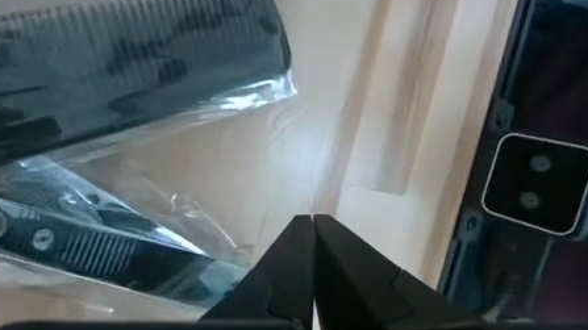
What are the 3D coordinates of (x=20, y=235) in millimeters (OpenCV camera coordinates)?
(-64, 17, 96)

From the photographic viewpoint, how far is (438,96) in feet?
0.660

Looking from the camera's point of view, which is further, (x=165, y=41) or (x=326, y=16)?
(x=326, y=16)

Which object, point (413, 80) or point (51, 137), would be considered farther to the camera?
point (413, 80)

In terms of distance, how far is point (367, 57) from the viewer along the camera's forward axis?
16.5 cm

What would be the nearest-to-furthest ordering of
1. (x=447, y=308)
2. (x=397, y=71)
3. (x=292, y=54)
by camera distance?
(x=447, y=308) → (x=292, y=54) → (x=397, y=71)

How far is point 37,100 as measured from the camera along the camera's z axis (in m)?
0.091

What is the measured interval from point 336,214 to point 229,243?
52mm

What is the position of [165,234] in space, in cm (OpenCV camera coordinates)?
(-3.7, 2.0, 12.2)

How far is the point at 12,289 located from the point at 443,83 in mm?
185

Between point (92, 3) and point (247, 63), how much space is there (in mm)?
43

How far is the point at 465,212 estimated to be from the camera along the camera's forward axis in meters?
0.224

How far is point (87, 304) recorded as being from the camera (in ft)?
0.368

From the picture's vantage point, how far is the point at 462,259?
22.9 centimetres

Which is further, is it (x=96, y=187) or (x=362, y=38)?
(x=362, y=38)

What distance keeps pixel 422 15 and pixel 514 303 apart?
0.147 m

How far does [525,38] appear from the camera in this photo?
24.2 cm

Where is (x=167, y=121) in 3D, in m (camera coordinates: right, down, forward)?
(-0.034, -0.012, 0.114)

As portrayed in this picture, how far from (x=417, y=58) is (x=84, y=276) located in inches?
5.95

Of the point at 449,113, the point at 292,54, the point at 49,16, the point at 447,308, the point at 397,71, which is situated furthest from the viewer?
the point at 449,113

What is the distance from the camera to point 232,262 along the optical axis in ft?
0.459

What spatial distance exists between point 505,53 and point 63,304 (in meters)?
0.234

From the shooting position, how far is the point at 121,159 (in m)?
0.109
